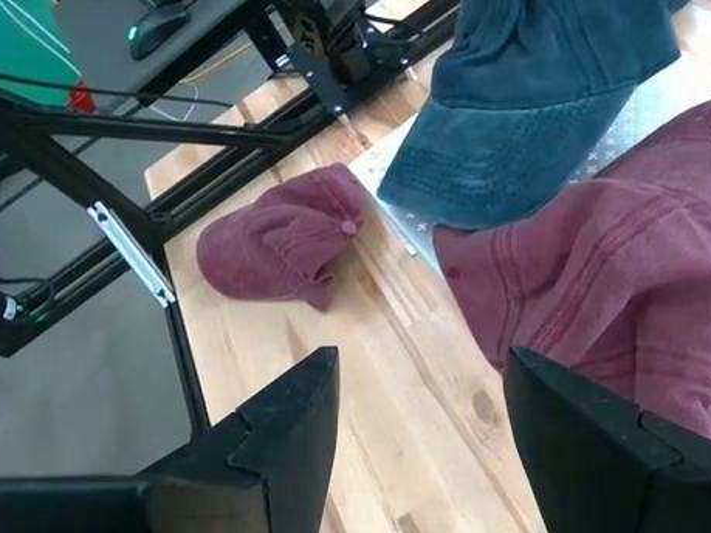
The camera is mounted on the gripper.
Q: Which direction, left or right, is a sideways-moving arm going if it passes over the blue hat at pixel (542, 68) before the maroon hat at pixel (673, 281)?
A: right
Q: For the blue hat at pixel (542, 68) to have a larger x coordinate than the maroon hat at pixel (673, 281), which way must the x-axis increase across the image: right or left?
A: left
